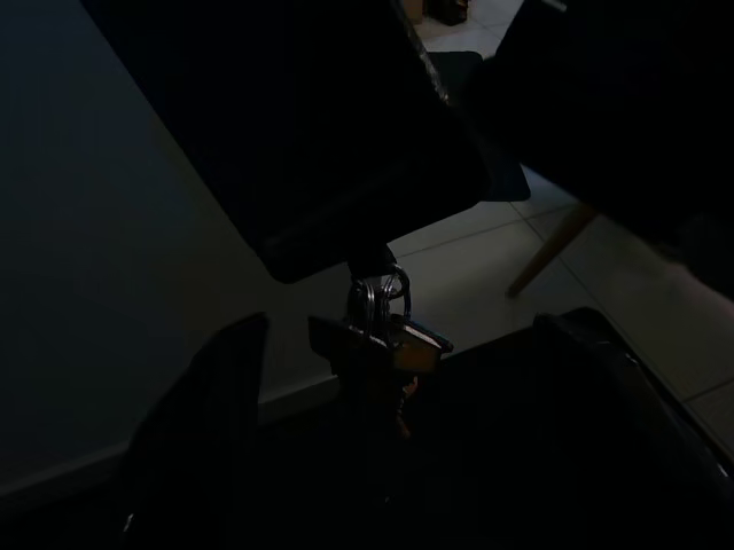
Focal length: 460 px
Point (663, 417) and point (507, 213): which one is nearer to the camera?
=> Point (663, 417) is nearer the lens.
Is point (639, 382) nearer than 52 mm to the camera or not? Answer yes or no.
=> No
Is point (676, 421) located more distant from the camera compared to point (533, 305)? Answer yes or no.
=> No
